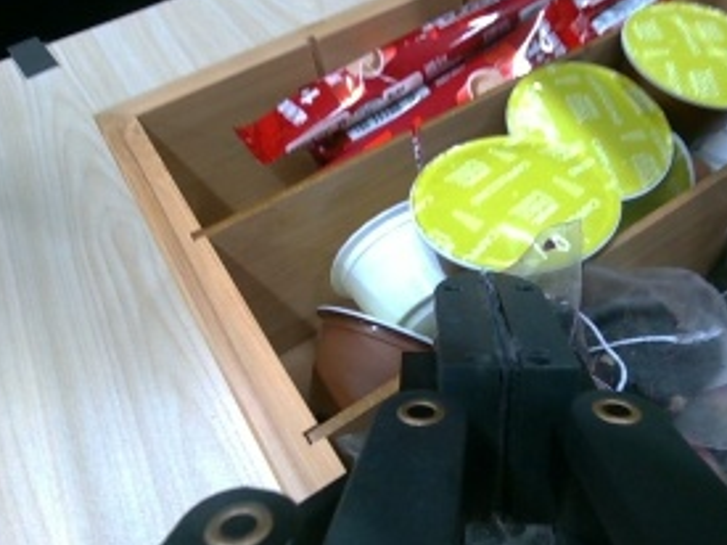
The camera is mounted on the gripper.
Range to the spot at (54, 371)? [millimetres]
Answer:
236mm
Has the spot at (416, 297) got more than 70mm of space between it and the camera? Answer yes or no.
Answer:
yes
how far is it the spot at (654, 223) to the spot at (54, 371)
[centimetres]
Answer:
22.1cm
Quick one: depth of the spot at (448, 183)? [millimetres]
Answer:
148mm
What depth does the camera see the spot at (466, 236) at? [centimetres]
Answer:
13.5cm
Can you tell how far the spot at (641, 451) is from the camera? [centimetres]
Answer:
5.9cm
